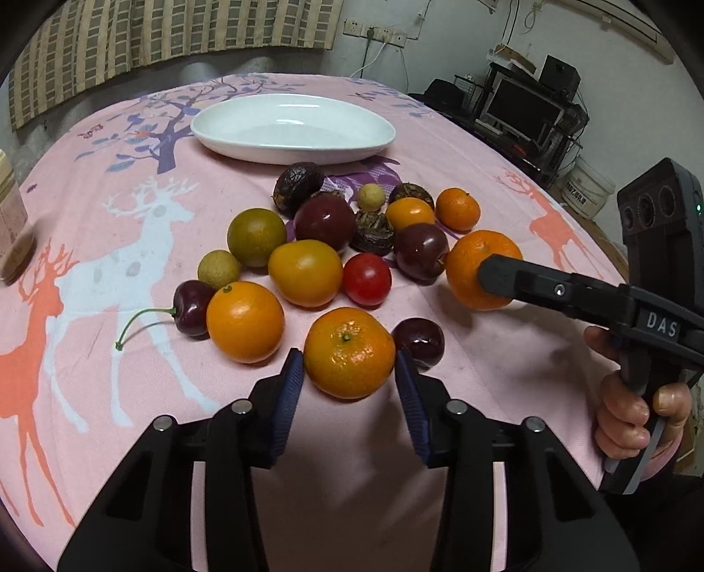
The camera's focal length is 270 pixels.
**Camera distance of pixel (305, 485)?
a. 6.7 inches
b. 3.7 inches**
b

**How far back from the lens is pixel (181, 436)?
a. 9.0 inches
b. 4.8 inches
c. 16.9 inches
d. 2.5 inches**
d

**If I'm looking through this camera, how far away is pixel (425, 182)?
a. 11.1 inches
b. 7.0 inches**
a

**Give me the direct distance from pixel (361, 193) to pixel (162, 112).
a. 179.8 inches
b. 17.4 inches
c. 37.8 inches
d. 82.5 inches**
b

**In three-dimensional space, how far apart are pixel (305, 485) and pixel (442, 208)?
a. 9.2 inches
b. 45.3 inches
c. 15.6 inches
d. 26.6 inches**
a

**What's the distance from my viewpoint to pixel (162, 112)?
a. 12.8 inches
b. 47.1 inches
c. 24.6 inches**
a

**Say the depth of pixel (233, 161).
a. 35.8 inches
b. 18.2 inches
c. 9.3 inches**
c

